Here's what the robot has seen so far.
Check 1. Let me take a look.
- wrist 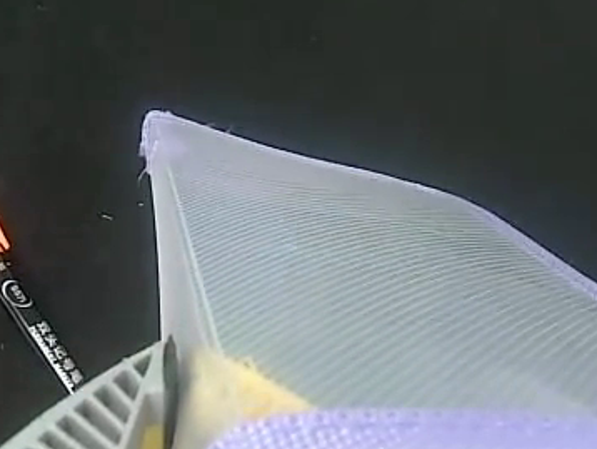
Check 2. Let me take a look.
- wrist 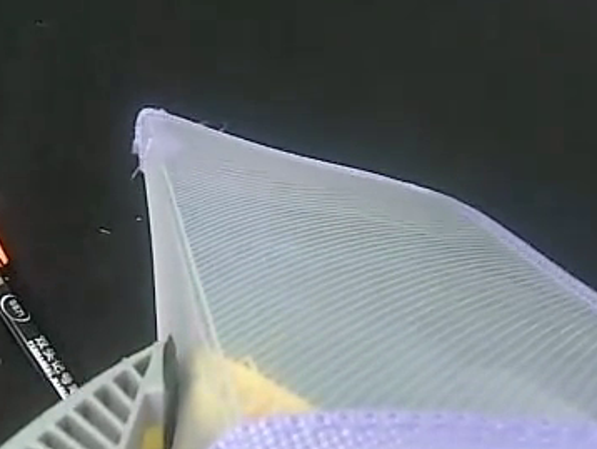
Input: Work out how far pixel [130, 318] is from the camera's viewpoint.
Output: Maybe 266 millimeters.
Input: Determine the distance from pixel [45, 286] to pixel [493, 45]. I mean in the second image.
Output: About 223 millimeters, straight-line.
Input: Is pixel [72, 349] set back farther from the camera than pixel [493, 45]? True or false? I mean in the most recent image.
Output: False
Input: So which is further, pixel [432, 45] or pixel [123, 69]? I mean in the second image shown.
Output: My answer is pixel [432, 45].
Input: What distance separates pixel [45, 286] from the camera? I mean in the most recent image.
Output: Its depth is about 261 millimeters.
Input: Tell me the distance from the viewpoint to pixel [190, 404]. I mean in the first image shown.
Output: Close to 127 millimeters.
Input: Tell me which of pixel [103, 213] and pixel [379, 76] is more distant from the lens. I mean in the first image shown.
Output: Looks like pixel [379, 76].
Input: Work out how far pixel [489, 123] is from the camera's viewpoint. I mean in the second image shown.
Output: The camera is 337 millimeters from pixel [489, 123].
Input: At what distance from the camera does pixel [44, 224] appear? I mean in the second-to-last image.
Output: I'd estimate 266 millimeters.
